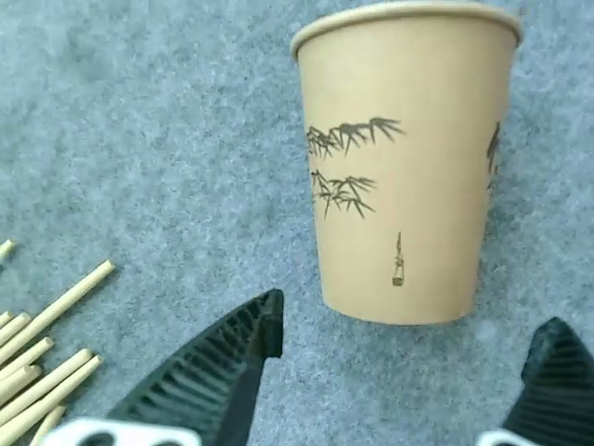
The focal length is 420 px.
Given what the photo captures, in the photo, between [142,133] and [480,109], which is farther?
[142,133]

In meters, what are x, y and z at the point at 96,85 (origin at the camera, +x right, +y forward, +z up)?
(-0.092, 0.183, 0.060)

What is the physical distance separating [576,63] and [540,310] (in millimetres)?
104

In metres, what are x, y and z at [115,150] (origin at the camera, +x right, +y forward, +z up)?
(-0.084, 0.183, 0.032)

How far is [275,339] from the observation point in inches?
4.51

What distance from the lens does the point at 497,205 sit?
0.581ft

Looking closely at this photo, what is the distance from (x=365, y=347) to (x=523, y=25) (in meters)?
0.151

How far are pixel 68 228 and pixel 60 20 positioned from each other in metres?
0.091

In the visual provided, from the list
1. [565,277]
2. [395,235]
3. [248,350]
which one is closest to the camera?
[248,350]

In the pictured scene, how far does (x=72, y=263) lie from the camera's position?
0.184 meters

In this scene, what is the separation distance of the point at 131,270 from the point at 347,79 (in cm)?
12.6

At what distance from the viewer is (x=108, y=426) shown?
7.2 cm

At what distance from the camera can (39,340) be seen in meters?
0.184

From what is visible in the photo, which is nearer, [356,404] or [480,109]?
[480,109]

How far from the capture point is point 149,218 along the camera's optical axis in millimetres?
183

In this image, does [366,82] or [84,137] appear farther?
[84,137]

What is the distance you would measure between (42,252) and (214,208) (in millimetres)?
79

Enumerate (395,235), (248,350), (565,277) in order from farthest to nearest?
(565,277)
(395,235)
(248,350)

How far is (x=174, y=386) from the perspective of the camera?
0.086 meters

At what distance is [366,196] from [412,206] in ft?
0.044

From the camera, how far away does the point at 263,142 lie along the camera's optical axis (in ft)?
0.591

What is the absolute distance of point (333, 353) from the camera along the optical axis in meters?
0.179

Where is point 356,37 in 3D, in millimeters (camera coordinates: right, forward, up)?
(13, 111, 49)
